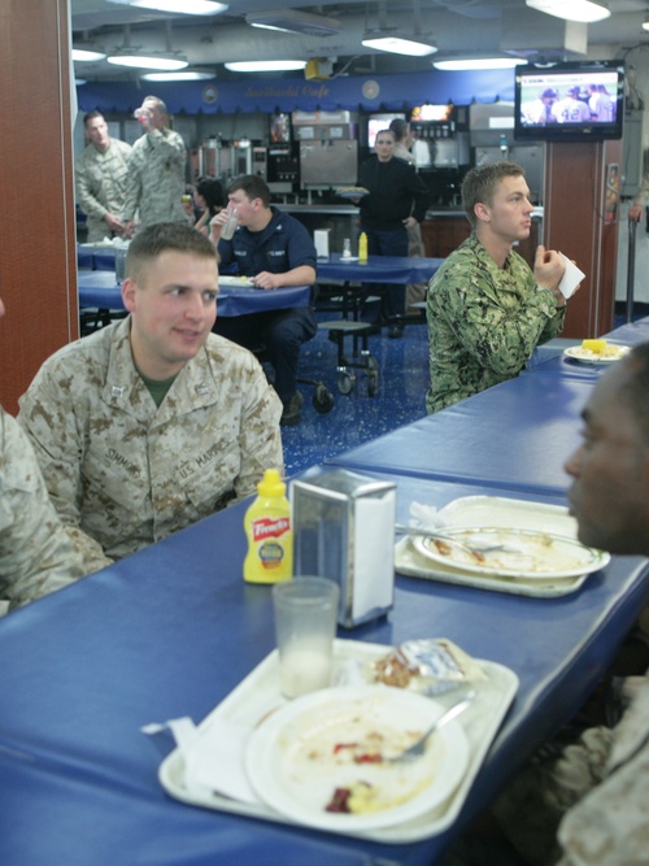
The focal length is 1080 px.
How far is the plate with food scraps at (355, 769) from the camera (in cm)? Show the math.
Edge pixels: (249, 783), (466, 734)
True size ≈ 27.1 cm
Size in the image = √((466 − 249)² + (783 − 734)²) = 222 px
Distance from the camera = focal length × true size ÷ size in the image = 1080 × 27.1 ÷ 222 = 131.8 cm
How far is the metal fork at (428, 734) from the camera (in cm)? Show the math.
Edge pixels: (389, 763), (476, 693)
True size ≈ 13.9 cm
Size in the image = √((476 − 389)² + (763 − 693)²) = 112 px
Distance from the camera = focal length × true size ÷ size in the image = 1080 × 13.9 ÷ 112 = 134.0 cm
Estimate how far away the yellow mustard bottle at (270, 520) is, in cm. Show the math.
Edge pixels: (267, 470), (267, 584)
True size ≈ 20.2 cm
Size in the image = 584 − 470 = 114 px
Distance from the camera = focal length × true size ÷ size in the image = 1080 × 20.2 ÷ 114 = 191.4 cm
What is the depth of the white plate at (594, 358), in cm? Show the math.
Edge pixels: (561, 356), (628, 353)
True size ≈ 26.3 cm
Size in the image = √((628 − 561)² + (356 − 353)²) = 67 px
Distance from the camera = focal length × true size ÷ size in the image = 1080 × 26.3 ÷ 67 = 423.9 cm
